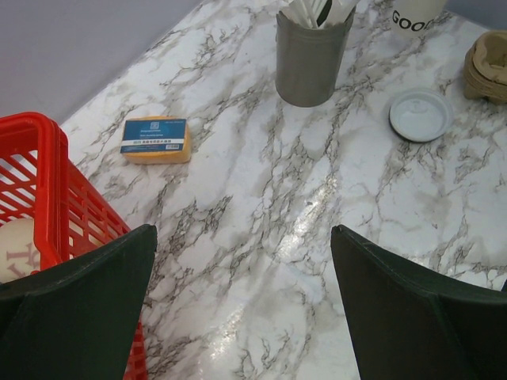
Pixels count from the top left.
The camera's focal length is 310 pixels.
After a horizontal flip of this frame, like a selfie preview, where would the white lid appear: left or right?
1. left
2. right
-> 1.
If the photo were rotated a quarter turn clockwise, would the red plastic basket at column 44, row 189 end up nearer the bottom or top?
1. bottom
2. top
-> 2.
In photo terms, if a rope tied to the white lid is pulled rightwards, does the white lid move toward the centre or away from the centre?
1. toward the centre
2. away from the centre
-> 2.
